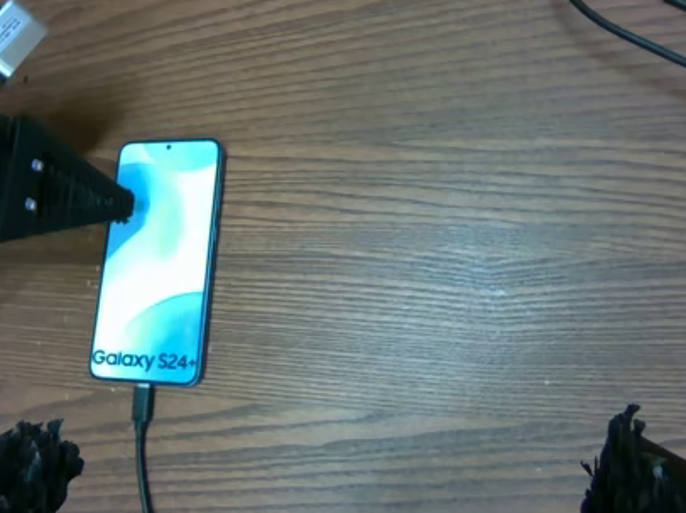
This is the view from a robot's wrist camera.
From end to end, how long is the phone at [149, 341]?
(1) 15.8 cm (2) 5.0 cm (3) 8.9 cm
1
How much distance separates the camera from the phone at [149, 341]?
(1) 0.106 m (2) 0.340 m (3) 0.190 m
2
